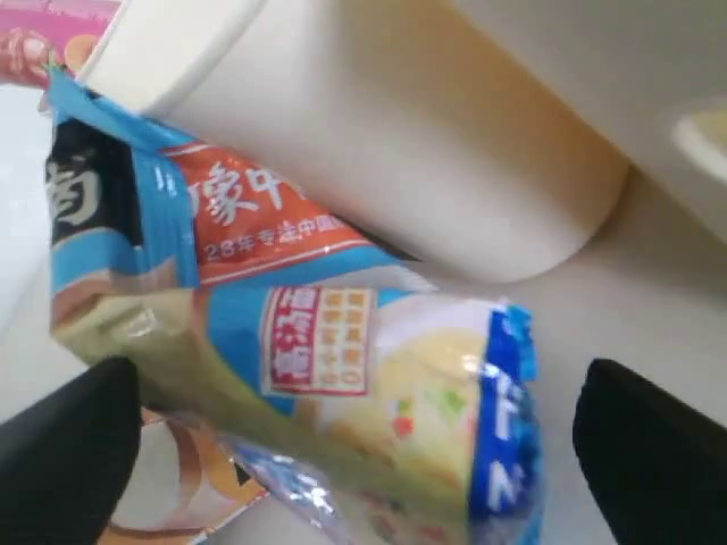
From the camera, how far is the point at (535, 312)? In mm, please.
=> 198mm
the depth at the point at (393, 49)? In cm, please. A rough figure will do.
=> 13cm
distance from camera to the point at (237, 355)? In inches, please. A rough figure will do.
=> 4in
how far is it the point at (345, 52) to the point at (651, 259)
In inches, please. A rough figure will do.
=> 5in
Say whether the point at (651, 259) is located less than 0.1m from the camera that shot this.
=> No
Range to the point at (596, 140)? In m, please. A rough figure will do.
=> 0.19m
